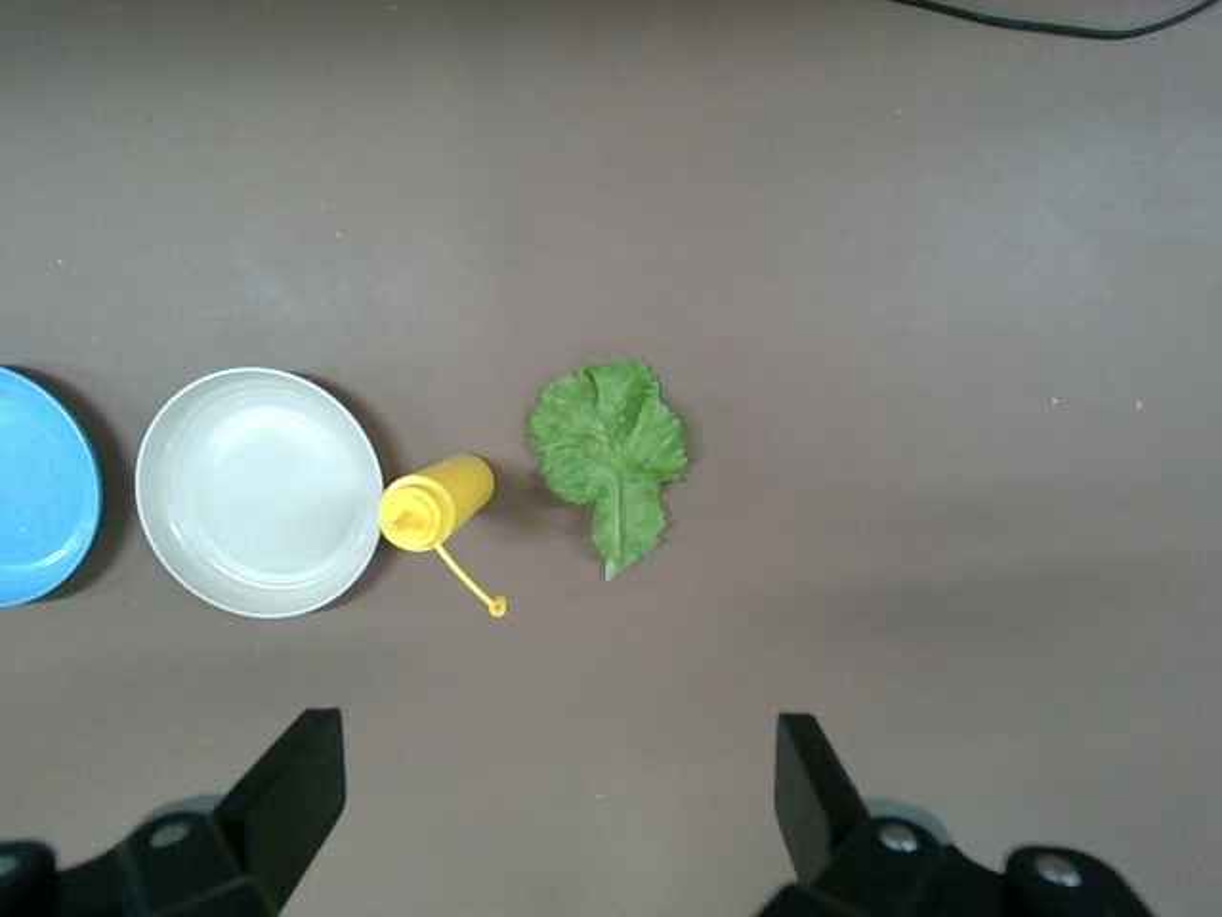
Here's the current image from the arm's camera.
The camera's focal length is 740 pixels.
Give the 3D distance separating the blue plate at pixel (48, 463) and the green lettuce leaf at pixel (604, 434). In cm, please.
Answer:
44.6 cm
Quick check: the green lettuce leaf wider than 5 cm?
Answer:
yep
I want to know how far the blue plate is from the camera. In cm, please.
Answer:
58.6 cm
